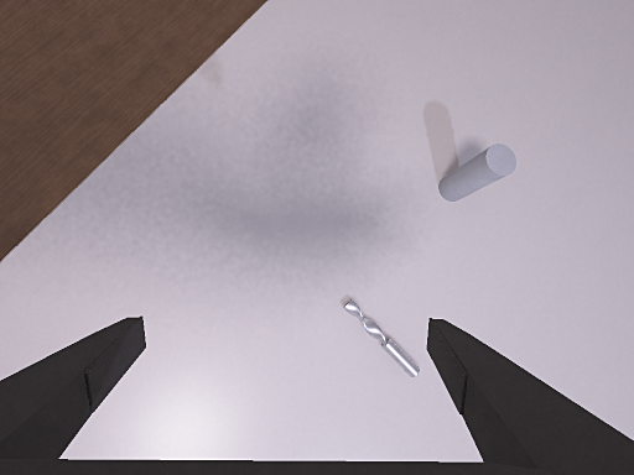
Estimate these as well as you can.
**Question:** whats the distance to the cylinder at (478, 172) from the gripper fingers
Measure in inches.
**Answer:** 10.3 in.

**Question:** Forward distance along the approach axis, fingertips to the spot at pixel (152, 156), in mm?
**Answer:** 231 mm.

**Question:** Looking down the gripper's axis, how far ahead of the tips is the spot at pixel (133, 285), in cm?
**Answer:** 18.2 cm.

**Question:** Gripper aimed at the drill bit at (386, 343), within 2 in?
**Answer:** No.

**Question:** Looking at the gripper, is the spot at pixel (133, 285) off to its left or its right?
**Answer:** Left.

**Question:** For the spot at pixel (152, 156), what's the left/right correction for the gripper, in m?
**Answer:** Left by 0.135 m.

